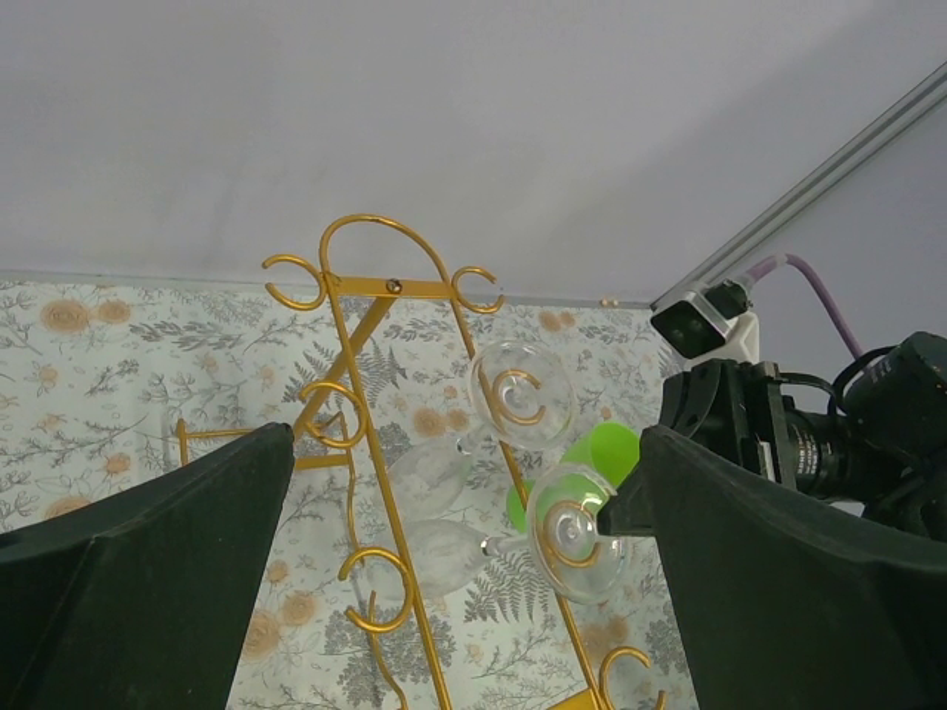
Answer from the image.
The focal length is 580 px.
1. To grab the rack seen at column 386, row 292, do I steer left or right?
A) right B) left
B
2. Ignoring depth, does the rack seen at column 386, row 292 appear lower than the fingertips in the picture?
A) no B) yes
A
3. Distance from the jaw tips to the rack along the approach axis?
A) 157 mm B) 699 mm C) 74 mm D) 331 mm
A
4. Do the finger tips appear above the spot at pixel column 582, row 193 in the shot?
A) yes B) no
B
